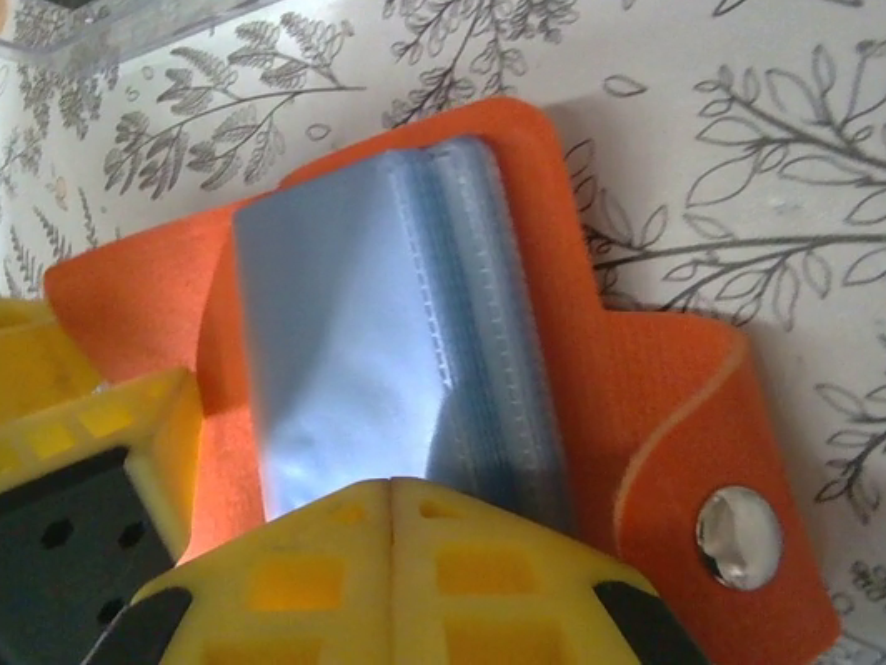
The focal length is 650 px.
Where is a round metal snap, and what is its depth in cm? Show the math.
Pixel: (738, 527)
Edges: (739, 487), (739, 589)
Size in pixels = 589 − 487 = 102 px
Physical size ≈ 1.1 cm
Distance = focal length × physical size ÷ size in pixels = 650 × 1.1 ÷ 102 = 7.0 cm
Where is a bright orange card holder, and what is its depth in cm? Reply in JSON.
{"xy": [662, 410], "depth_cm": 7.8}
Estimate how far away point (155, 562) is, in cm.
13.9
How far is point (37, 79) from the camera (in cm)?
22.6
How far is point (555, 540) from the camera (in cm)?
7.2
